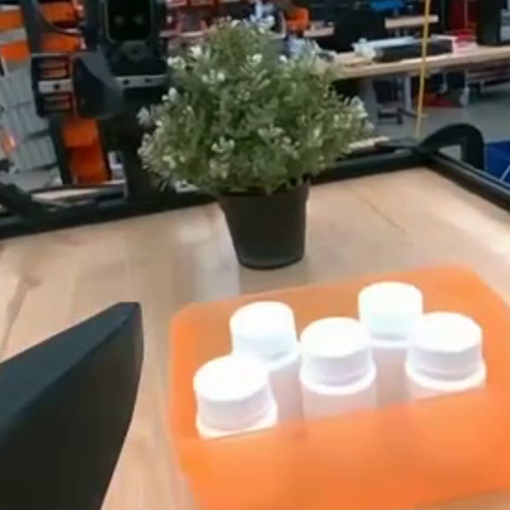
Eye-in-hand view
Question: Looking at the picture, what's the actual width of the white cap seen at (387, 301) (centimetres)? Roughly is fine.
Answer: 3

Question: I want to know how far the round cap seen at (264, 341) is from the camera. Measure in centimetres. Roughly is fine.
Answer: 32

Question: The white cap seen at (387, 301) or the orange basket seen at (359, 466): which one is farther away from the camera?
Answer: white cap

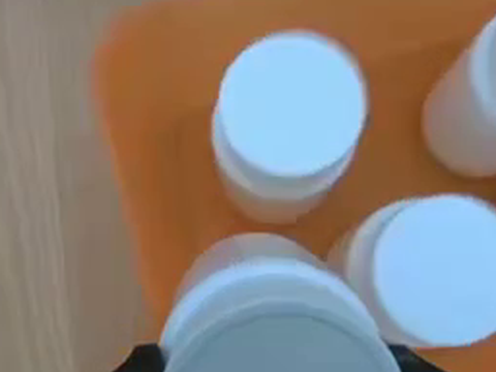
Question: Looking at the picture, what's the actual width of the round cap seen at (291, 105) (centimetres)? Roughly is fine.
Answer: 4

Question: I want to know how far the white cap seen at (446, 254) is from the camera. Measure in centimetres. Roughly is fine.
Answer: 15

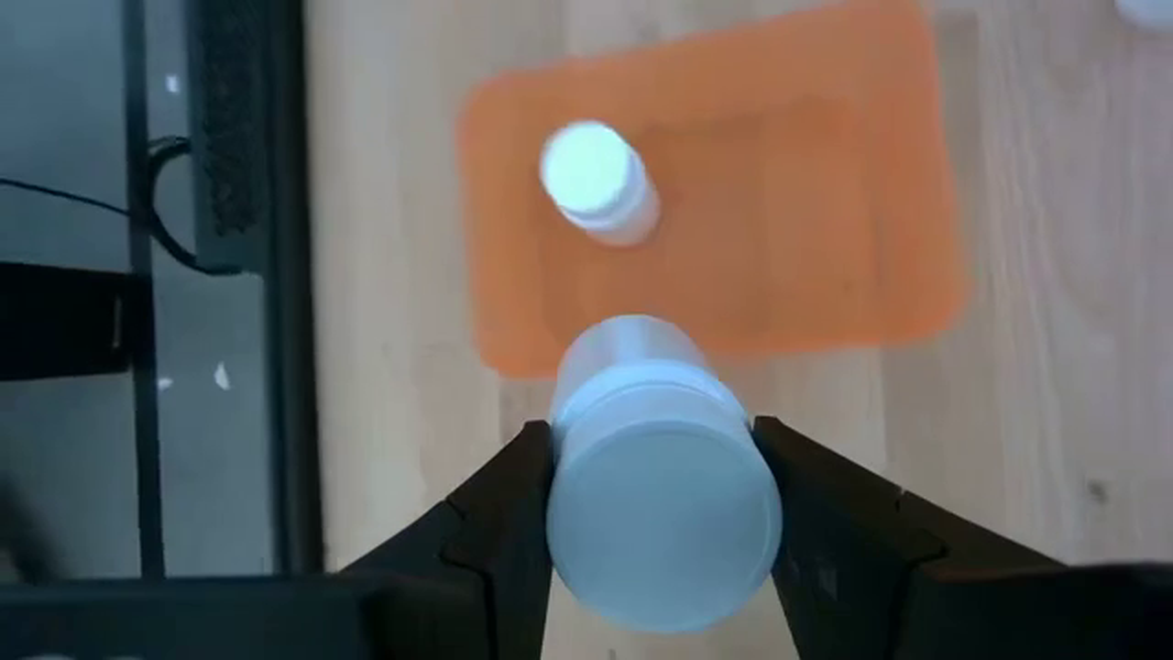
Question: I want to know how far the orange basket is from the camera. Measure in centimetres. Roughly is fine.
Answer: 27

